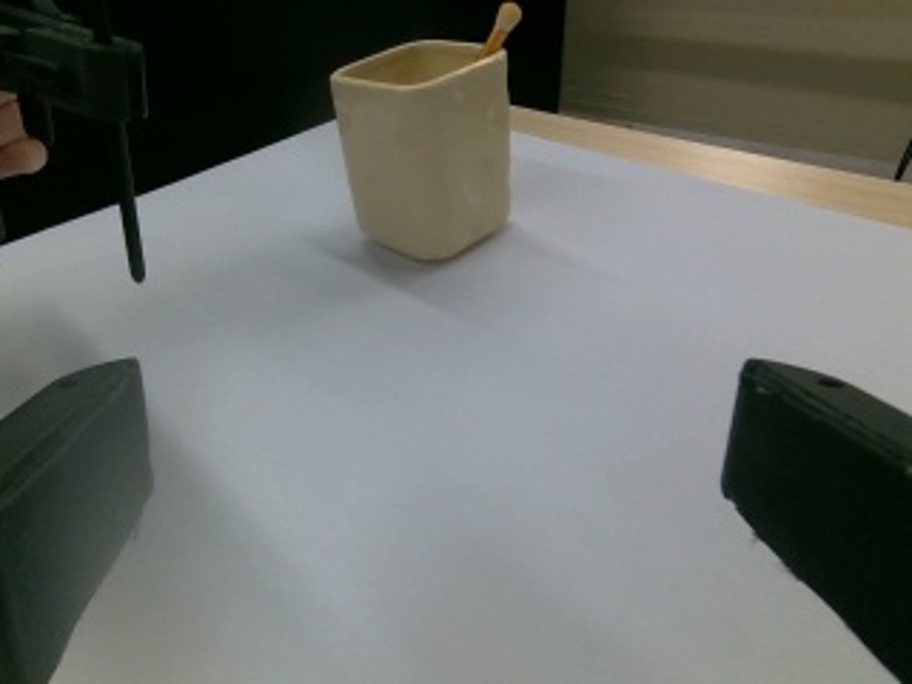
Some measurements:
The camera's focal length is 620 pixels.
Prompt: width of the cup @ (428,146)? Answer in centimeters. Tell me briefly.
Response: The cup @ (428,146) is roughly 9.8 centimeters across.

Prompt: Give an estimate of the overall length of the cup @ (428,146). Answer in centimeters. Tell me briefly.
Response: From one end to the other, the cup @ (428,146) is roughly 13.9 centimeters.

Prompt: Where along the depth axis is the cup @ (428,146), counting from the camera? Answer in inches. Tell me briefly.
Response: The camera sees the cup @ (428,146) at a depth of 13.1 inches.

